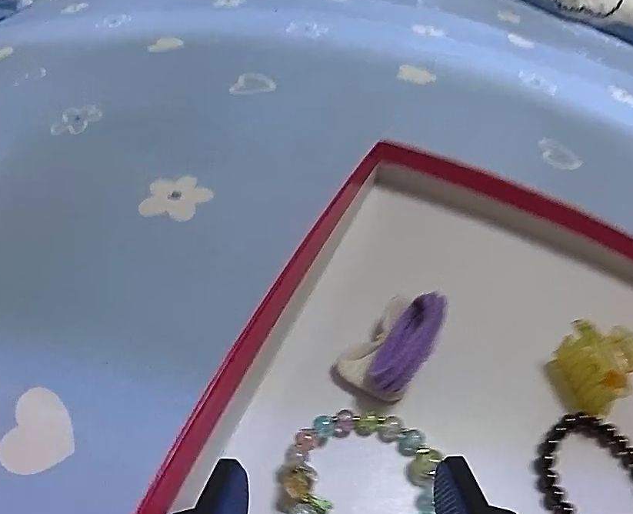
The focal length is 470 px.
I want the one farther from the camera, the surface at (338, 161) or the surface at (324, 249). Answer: The surface at (338, 161)
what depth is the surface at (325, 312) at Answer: About 20.9 cm
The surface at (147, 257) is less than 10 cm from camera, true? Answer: Nope
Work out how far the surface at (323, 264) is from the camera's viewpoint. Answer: About 22.8 cm
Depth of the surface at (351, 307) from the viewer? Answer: About 21.2 cm
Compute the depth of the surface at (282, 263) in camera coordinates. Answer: About 23.1 cm
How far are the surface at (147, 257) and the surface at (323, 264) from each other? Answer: About 8.9 cm
